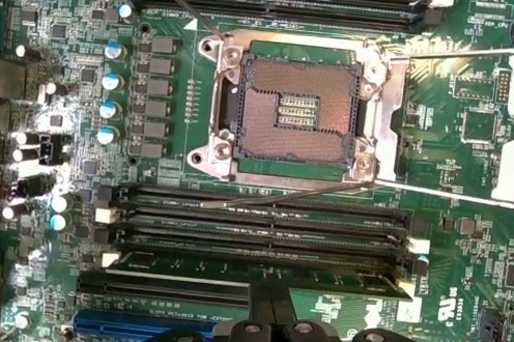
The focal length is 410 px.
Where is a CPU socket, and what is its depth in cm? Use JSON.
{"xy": [309, 113], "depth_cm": 20.3}
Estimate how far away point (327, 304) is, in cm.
20.8
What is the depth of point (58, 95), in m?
0.21
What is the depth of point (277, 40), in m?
0.20
